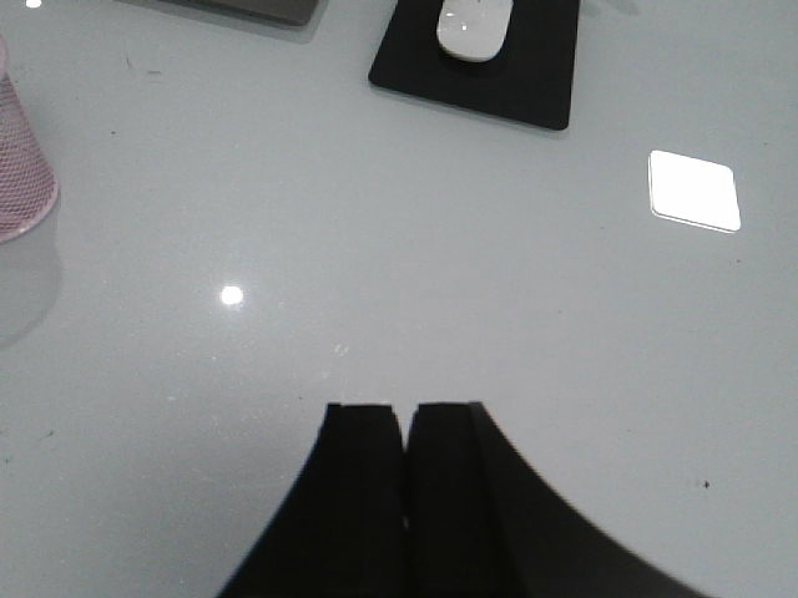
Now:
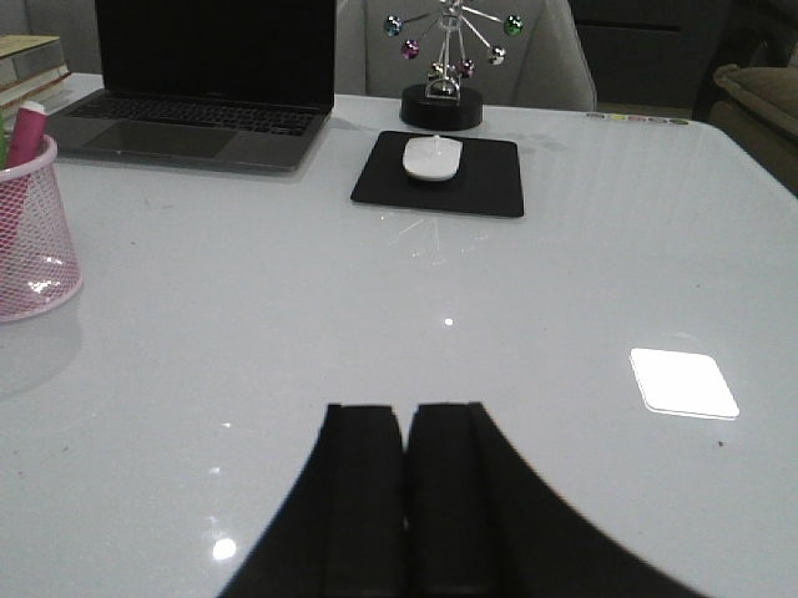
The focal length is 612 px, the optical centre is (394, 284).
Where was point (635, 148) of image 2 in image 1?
[715, 21]
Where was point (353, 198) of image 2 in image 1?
[371, 79]
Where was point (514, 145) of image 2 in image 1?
[576, 3]
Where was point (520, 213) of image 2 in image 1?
[564, 123]
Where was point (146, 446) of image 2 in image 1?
[135, 434]
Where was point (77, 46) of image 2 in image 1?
out of view
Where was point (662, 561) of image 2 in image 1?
out of view
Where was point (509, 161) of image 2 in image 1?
[565, 34]
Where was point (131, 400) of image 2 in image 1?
[119, 370]
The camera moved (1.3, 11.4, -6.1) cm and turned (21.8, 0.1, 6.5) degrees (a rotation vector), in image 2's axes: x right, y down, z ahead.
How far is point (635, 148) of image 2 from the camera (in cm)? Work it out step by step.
In image 1: (715, 21)
Lens distortion: small
With the camera's turn undone = (715, 21) rotated by (-21.8, -0.1, -6.5) degrees = (668, 238)
Shift in y = 238 - 148 = 90 px
Pixels from centre = 238 - 284 = -46 px
Depth = (focal length * move down - pixels from centre * move ahead) / shift = (612 * 11.4 - (-46) * (-6.1)) / 90 = (6976.8 - 280.6) / 90 = 6696.2 / 90 = 74.4 cm
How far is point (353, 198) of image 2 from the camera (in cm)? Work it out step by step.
In image 1: (371, 79)
Lens distortion: small
With the camera's turn undone = (371, 79) rotated by (-21.8, -0.1, -6.5) degrees = (362, 322)
Shift in y = 322 - 198 = 124 px
Pixels from centre = 322 - 284 = 38 px
Depth = (focal length * move down - pixels from centre * move ahead) / shift = (612 * 11.4 - 38 * (-6.1)) / 124 = (6976.8 - (-231.8)) / 124 = 7208.6 / 124 = 58.1 cm
